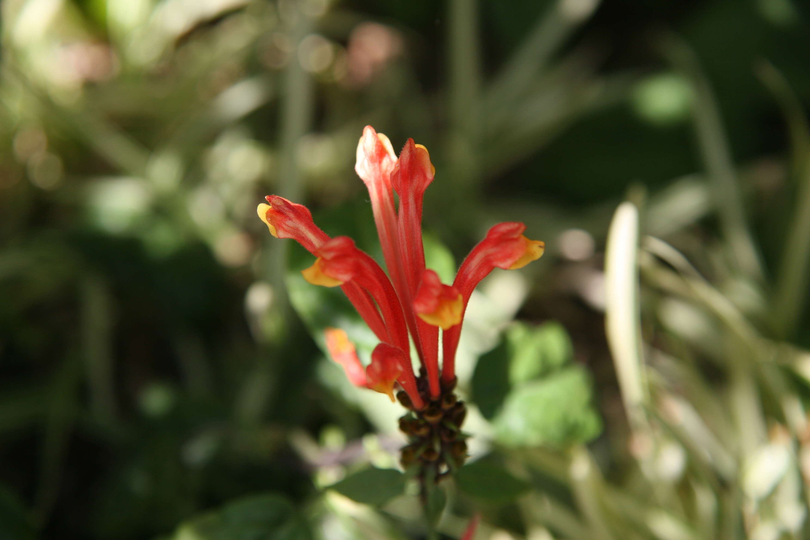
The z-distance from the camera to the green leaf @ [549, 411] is 8.7 cm.
